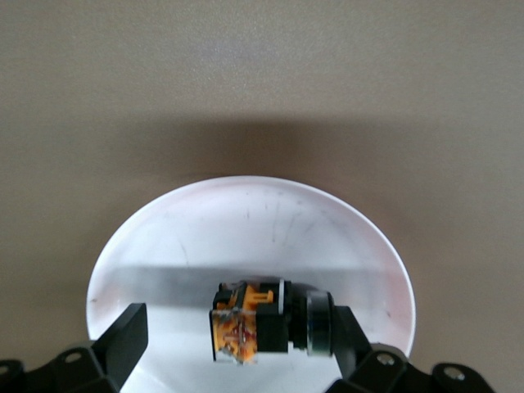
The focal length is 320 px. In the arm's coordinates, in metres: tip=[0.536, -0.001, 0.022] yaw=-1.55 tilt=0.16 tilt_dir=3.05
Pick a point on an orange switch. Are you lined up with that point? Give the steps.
Orange switch: pixel (262, 321)
Where the gripper would land: (243, 310)
Offset right in the picture: about 0.010 m
Offset up in the picture: about -0.003 m
Picture right, in the arm's axes = (cos(yaw), sin(yaw)) = (cos(-1.55), sin(-1.55)) = (0.021, -1.000)
Picture up, in the arm's axes = (-sin(yaw), cos(yaw)) = (1.000, 0.021)
Move = offset right * picture right + offset up * picture up = 0.010 * (0.021, -1.000) + (-0.003) * (1.000, 0.021) = (-0.003, -0.010) m
Target = tip + move = (0.536, -0.001) + (-0.003, -0.010) = (0.533, -0.011) m
Length of the move = sqrt((-0.003)^2 + (-0.010)^2) = 0.010 m
Lined up (within 0.02 m)? 0.010 < 0.02, so yes
